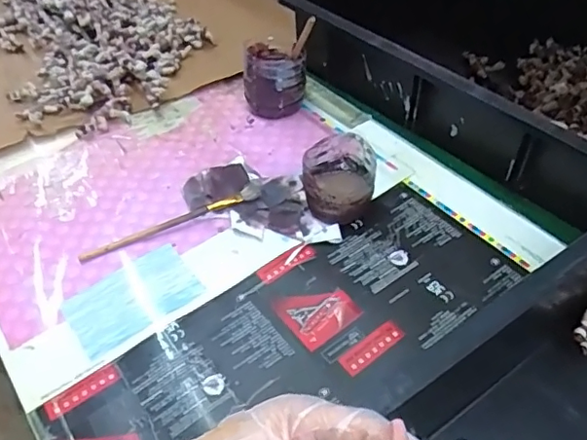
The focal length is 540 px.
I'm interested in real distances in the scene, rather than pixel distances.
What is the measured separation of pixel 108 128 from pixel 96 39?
179 millimetres

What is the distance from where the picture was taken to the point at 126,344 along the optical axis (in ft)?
1.415

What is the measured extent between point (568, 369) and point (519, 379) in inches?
1.48

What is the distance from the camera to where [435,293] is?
1.507 feet

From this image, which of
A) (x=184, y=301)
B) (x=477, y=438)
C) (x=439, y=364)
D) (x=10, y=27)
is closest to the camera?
(x=439, y=364)

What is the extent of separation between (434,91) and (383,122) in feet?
0.271

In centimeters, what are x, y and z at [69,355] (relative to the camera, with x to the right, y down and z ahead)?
(-17.7, 10.7, 42.4)

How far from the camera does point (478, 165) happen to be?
56.6cm

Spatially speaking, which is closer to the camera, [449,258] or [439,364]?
[439,364]

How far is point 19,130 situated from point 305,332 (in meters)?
0.404

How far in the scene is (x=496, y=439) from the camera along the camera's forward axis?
1.234ft

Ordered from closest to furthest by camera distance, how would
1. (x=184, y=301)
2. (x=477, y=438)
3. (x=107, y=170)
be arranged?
(x=477, y=438)
(x=184, y=301)
(x=107, y=170)

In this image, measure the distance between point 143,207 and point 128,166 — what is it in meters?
0.065

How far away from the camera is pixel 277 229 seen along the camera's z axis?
1.669 ft

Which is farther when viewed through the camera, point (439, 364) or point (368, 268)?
point (368, 268)

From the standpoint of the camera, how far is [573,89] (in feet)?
1.795

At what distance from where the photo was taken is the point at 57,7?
0.754 meters

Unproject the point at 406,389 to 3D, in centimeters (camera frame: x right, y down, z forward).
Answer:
(6.2, 9.4, 30.4)

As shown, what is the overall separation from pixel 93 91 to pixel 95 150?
0.082 metres

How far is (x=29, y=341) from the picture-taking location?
432mm

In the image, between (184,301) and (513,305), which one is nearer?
(513,305)

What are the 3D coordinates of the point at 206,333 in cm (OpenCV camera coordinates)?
(-7.0, 9.2, 43.7)

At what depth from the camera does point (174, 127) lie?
24.44 inches
